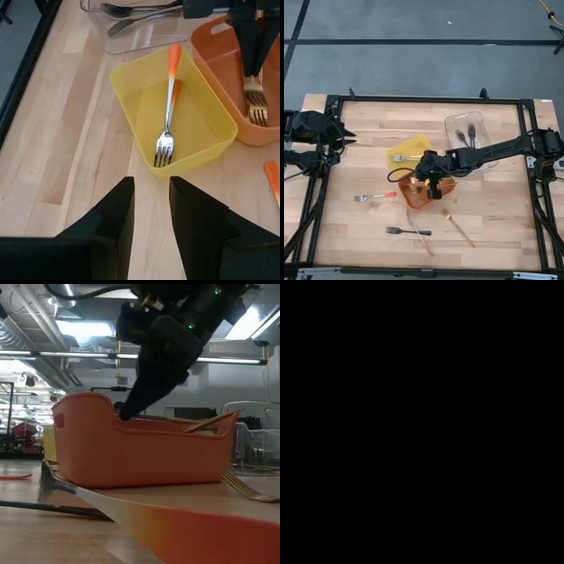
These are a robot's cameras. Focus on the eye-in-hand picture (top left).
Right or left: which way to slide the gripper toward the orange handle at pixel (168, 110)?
Right
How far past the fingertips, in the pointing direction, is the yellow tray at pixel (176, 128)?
11.6 in
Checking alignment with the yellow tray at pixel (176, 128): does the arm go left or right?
Right
